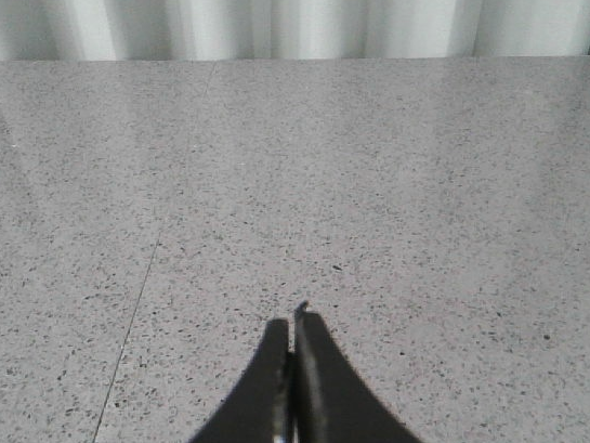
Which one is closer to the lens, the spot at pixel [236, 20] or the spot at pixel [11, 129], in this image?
The spot at pixel [11, 129].
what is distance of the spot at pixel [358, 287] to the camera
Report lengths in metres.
Somewhere near 0.335 metres.
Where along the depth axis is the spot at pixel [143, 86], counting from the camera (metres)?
The depth is 0.569 metres.
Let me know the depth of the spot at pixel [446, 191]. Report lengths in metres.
0.416 metres or so.
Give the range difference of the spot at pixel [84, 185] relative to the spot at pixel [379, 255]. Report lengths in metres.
By about 0.064 metres.
